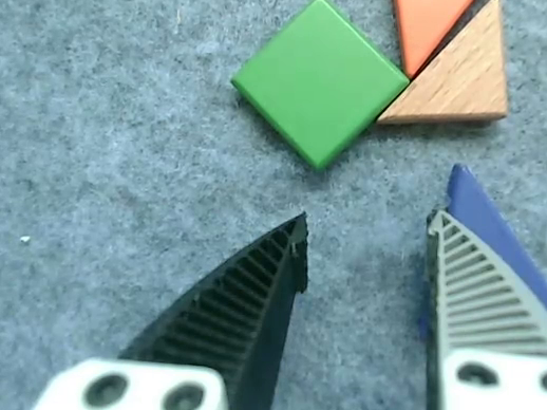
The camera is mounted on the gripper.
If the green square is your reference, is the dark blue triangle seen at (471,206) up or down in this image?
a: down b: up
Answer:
a
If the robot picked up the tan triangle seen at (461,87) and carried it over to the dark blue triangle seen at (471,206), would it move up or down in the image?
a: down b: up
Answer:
a
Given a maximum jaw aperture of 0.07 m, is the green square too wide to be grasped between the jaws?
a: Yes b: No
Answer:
b
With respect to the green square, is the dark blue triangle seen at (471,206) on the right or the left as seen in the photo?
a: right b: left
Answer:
a
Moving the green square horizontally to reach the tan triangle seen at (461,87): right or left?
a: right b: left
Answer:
a
